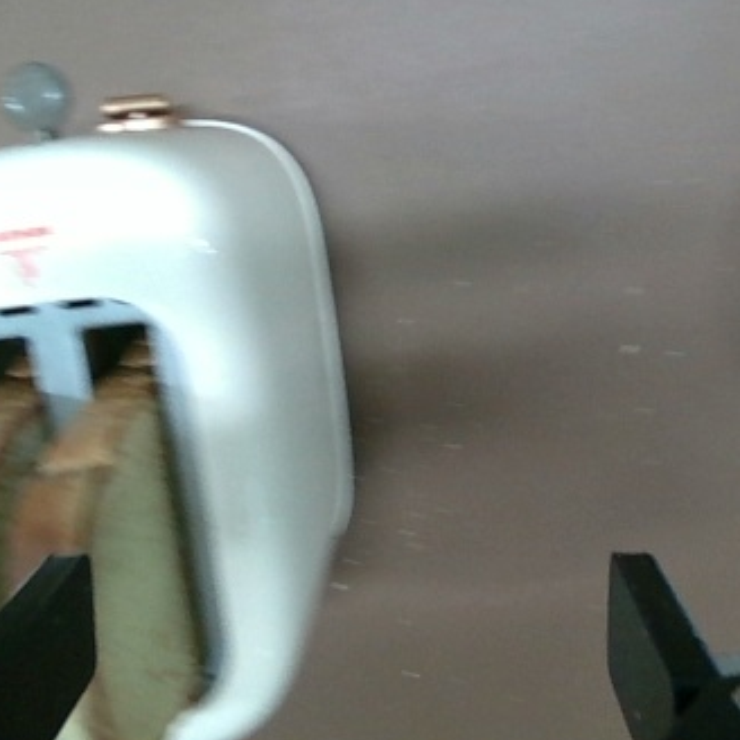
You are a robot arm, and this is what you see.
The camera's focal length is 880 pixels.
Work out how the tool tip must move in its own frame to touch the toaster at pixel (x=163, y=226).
67 millimetres left, 57 millimetres up, 115 millimetres forward
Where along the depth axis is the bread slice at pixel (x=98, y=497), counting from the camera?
244 millimetres
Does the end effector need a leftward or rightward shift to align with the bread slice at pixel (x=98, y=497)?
left
